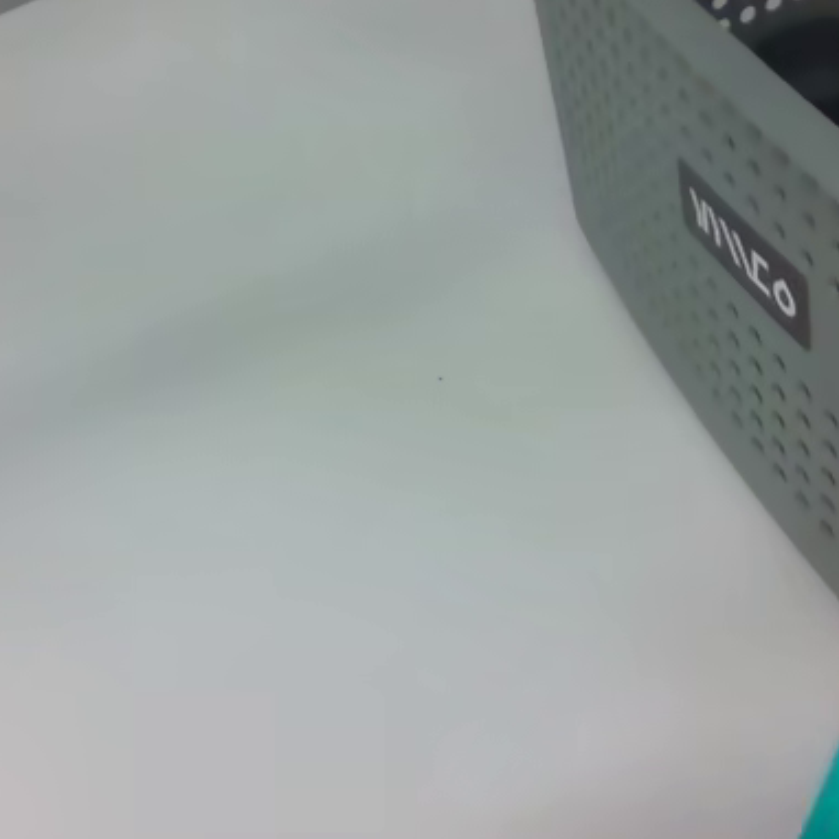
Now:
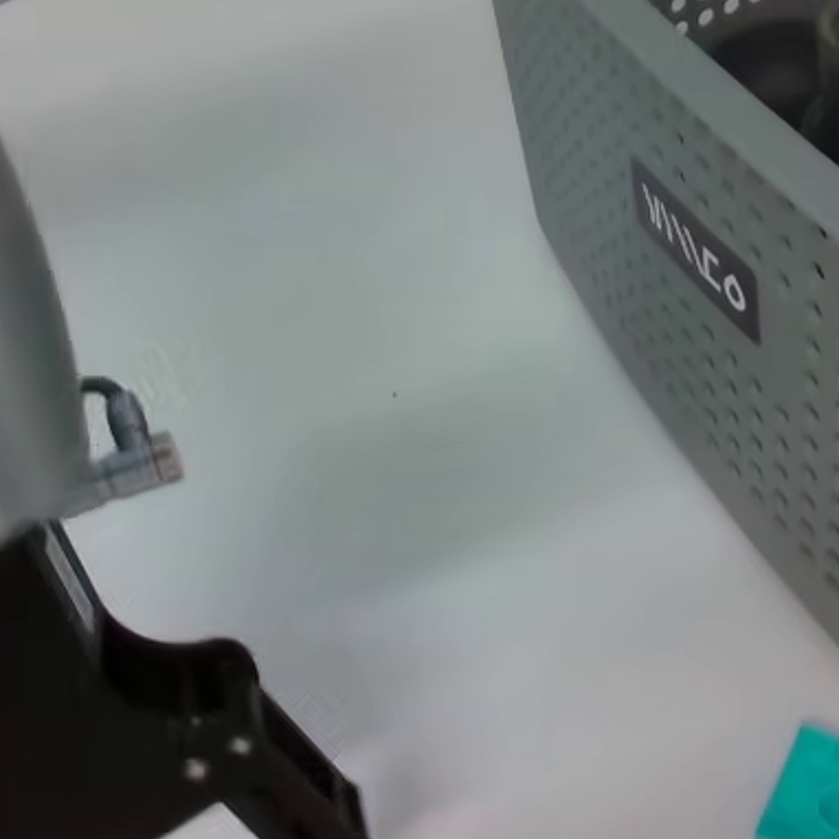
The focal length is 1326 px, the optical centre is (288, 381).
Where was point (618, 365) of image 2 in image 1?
[657, 366]
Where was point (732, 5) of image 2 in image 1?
[774, 2]
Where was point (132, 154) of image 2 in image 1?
[166, 150]
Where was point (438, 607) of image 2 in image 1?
[476, 608]
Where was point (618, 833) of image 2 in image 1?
[659, 838]
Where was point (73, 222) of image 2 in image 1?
[108, 218]
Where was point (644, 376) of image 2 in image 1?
[685, 378]
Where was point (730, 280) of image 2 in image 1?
[780, 284]
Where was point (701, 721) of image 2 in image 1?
[743, 727]
